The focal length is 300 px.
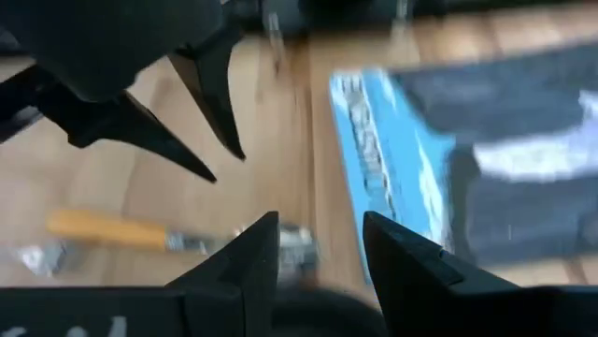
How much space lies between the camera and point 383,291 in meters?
0.09

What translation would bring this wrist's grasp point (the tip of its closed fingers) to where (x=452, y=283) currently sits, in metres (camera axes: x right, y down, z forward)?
(0.020, 0.003, -0.051)

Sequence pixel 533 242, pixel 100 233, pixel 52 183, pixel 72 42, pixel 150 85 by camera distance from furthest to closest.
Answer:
1. pixel 150 85
2. pixel 52 183
3. pixel 100 233
4. pixel 533 242
5. pixel 72 42

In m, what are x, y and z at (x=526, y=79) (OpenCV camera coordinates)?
(0.169, -0.067, 0.219)

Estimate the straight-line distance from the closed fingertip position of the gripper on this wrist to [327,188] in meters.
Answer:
0.09

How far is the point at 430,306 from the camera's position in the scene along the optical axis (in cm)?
6.1

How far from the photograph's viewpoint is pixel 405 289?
7.1 cm

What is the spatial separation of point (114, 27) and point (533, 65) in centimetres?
27.2

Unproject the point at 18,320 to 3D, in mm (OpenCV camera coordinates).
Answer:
(-32, 17, 35)

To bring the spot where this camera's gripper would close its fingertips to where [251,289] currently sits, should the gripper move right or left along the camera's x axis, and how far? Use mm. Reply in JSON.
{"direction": "left", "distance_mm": 20}

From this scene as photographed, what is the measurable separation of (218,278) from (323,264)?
127 mm

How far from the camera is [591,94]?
0.21 m

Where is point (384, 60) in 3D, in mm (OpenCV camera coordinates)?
(74, -92, 254)

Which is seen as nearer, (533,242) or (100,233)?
(533,242)

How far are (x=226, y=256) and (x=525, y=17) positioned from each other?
32.3 cm

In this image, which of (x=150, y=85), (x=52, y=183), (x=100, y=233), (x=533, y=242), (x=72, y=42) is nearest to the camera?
(x=72, y=42)

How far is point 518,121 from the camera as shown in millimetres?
203

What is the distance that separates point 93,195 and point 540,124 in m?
0.32

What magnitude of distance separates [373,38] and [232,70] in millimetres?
129

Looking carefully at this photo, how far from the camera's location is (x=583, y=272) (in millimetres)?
162

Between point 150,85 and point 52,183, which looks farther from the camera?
point 150,85

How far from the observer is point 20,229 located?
0.22 metres

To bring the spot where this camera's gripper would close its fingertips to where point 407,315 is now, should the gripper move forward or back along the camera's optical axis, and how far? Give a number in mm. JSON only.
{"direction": "back", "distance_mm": 38}

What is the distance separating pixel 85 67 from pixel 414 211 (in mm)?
171

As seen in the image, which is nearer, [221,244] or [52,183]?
[221,244]

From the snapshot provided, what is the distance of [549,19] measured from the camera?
0.831ft

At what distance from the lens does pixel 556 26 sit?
24.8cm
